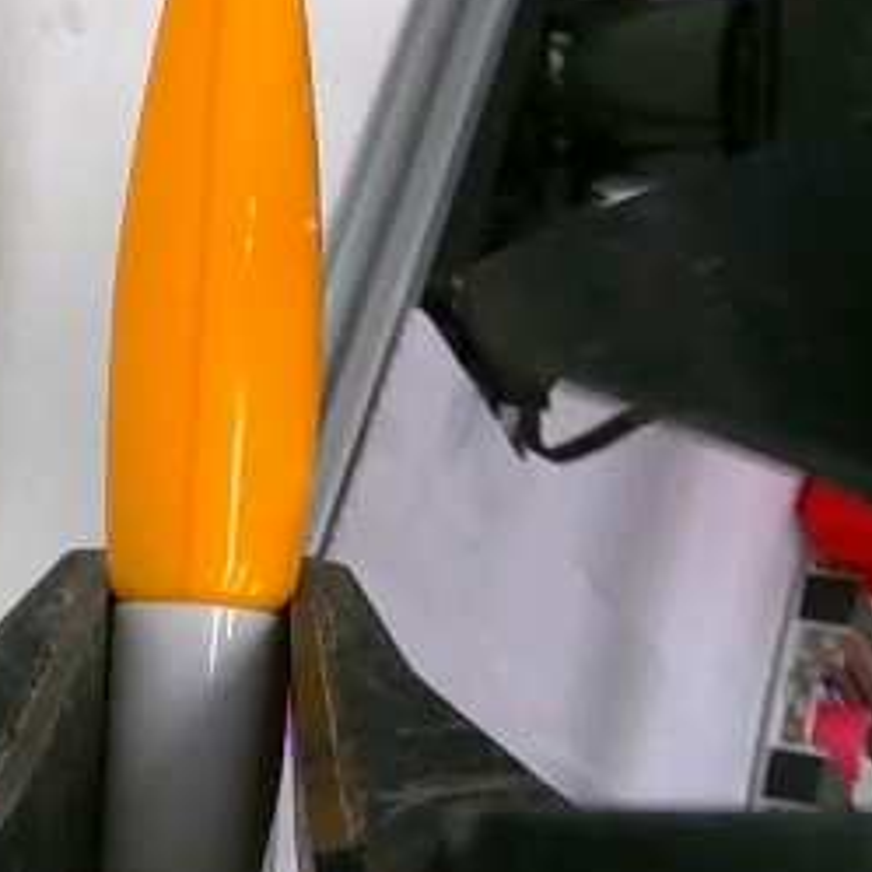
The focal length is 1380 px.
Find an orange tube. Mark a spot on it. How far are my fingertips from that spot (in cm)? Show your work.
Where the fingertips would meet: at (208, 588), depth ~ 14.9 cm
Orange tube: at (218, 295), depth ~ 13.2 cm
Forward = object depth - fingertip depth = 13.2 - 14.9 = -1.7 cm
Right of the fingertips ~ 0.2 cm
Down from the fingertips ~ -3.0 cm
Total distance = sqrt(forward**2 + right**2 + down**2) = sqrt((-1.7)**2 + 0.2**2 + (-3.0)**2) = 3.5 cm
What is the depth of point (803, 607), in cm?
78.2
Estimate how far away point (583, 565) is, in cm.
51.3
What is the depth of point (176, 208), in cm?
13.5
